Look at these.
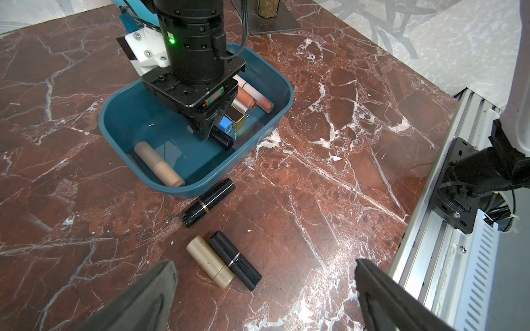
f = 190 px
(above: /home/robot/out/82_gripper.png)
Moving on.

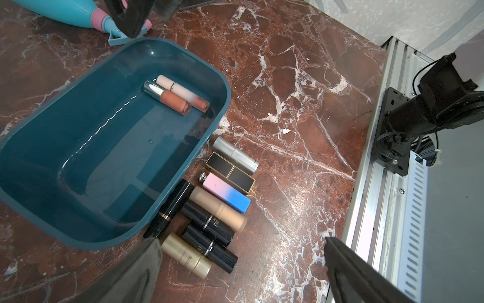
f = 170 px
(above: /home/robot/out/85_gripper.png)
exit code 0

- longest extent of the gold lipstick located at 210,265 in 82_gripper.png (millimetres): 64
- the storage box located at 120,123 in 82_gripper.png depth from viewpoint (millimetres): 246
